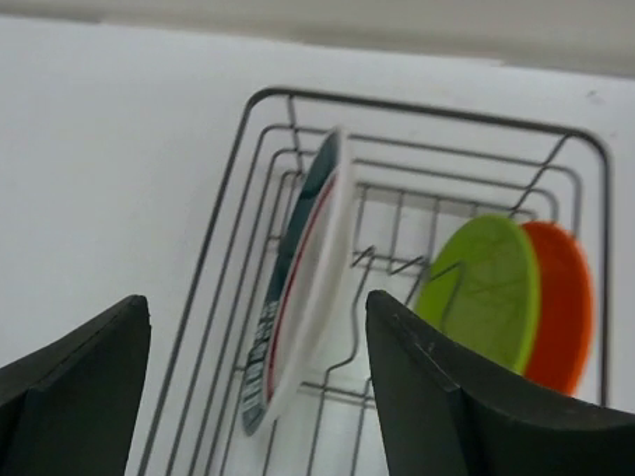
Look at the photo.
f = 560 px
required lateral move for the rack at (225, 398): Left.
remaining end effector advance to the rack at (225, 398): 0.10 metres.
